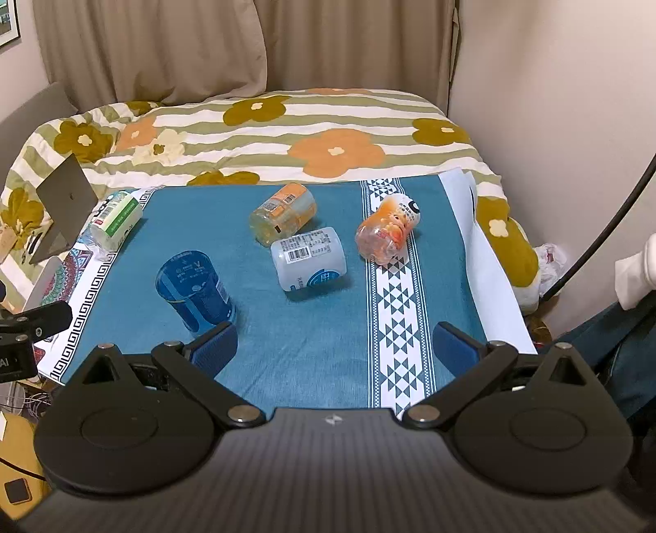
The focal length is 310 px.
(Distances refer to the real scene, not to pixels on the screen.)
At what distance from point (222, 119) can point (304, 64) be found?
0.497 meters

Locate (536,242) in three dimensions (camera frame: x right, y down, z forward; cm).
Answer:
(59.8, -3.9, 75.2)

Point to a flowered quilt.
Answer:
[286,131]

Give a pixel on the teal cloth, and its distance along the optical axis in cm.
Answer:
(311, 335), 32.1 cm

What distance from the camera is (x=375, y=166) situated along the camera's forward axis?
2.663ft

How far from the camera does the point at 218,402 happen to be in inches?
2.39

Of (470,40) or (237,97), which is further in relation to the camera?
(237,97)

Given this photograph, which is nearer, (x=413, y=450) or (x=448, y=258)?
(x=413, y=450)

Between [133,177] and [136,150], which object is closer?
[133,177]

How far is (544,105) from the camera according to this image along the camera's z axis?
605 millimetres

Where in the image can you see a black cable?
[615,223]

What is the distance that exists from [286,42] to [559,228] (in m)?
1.306

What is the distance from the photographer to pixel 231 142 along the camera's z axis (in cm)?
94.8

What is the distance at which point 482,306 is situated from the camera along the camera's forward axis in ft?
0.938

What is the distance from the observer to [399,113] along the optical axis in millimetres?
1030

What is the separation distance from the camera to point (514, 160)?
31.87 inches

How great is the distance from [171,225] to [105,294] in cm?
15.4

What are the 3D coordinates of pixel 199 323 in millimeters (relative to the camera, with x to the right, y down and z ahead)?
(-136, 70, 288)

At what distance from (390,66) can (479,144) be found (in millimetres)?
575

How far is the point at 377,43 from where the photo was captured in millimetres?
1131
